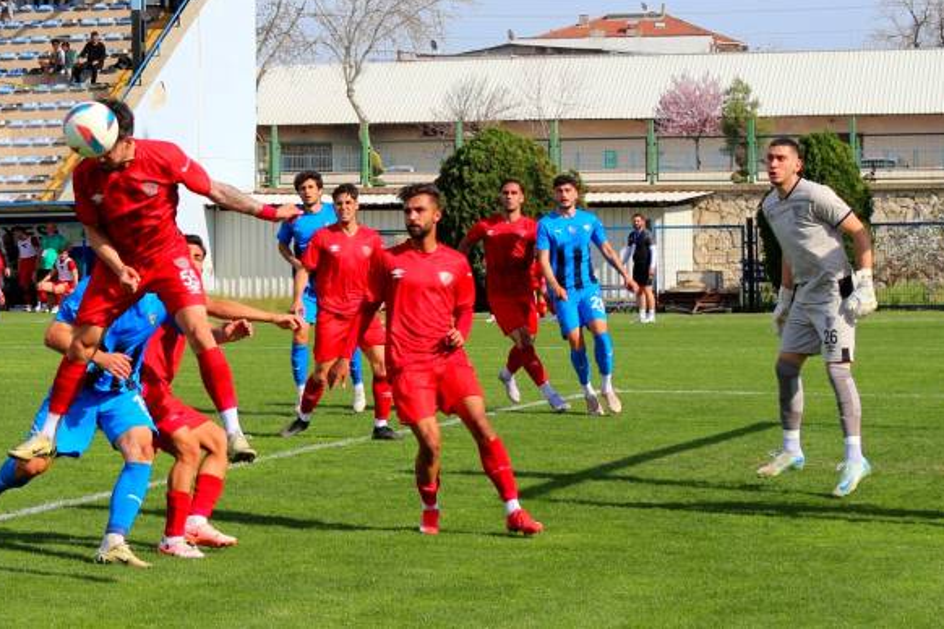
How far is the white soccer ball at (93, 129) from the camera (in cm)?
1018.8
